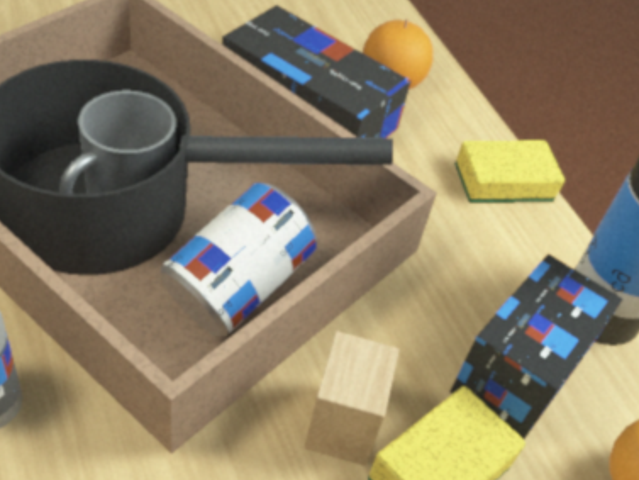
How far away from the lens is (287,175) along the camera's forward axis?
0.806 meters

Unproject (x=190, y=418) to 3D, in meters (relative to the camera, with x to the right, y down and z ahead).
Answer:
(-0.092, 0.127, 0.582)

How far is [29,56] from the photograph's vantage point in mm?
802

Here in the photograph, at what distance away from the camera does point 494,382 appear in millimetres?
623

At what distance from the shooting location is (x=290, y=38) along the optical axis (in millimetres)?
855

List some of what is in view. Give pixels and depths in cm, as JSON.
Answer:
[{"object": "pot", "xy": [124, 219], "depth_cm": 65.3}, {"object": "box", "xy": [536, 343], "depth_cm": 61.0}, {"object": "can", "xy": [239, 258], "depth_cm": 62.3}]

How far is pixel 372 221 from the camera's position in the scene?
0.773 metres

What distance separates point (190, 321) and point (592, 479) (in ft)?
1.112

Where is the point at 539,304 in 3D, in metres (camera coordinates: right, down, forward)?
(0.169, 0.050, 0.636)

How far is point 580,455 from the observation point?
64.2cm

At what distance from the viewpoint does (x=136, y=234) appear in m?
0.674

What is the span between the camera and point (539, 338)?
2.013ft
